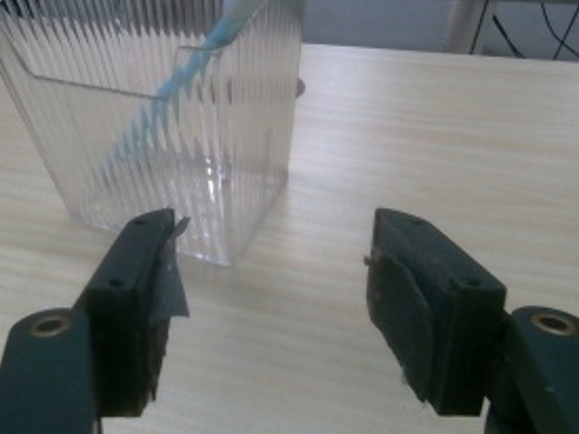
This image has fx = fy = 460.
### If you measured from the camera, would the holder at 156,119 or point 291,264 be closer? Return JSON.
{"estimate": "holder at 156,119"}

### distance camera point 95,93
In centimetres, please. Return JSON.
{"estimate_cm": 15.8}

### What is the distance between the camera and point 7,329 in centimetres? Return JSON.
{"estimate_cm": 18.0}

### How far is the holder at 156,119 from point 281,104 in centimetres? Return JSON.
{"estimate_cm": 6.7}

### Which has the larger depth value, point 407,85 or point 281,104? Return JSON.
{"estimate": "point 407,85"}

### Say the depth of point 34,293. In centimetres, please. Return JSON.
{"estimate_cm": 19.4}

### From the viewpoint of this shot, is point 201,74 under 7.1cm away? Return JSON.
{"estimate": false}

